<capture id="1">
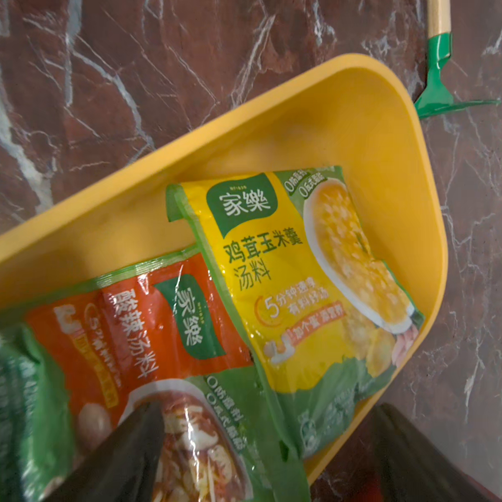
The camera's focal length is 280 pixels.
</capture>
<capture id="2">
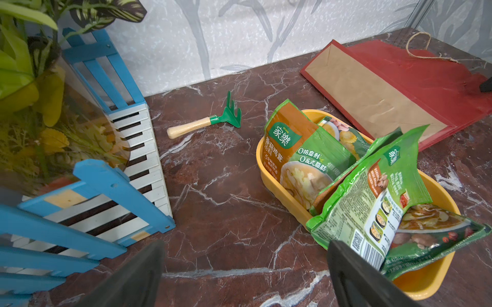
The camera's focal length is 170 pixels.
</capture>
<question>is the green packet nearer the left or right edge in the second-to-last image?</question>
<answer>Right</answer>
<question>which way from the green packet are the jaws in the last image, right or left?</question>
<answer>Left</answer>
